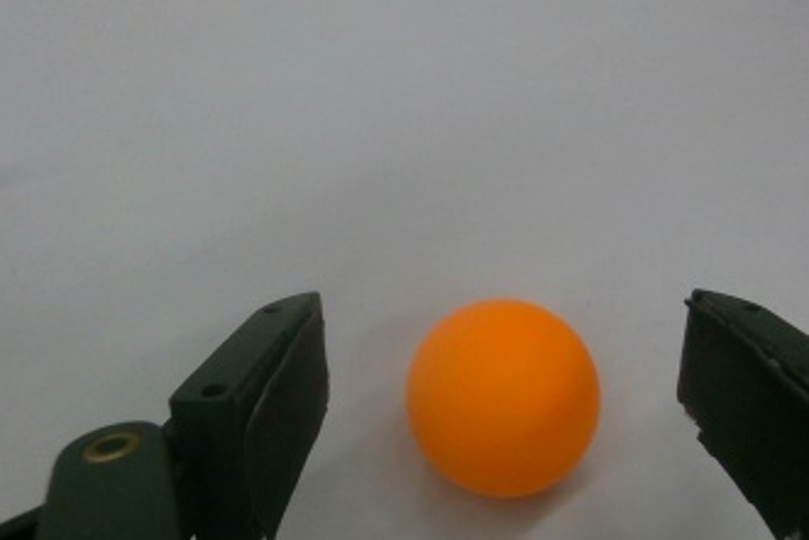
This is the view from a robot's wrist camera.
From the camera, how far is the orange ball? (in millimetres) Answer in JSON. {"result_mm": 97}
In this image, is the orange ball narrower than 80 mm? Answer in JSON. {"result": true}
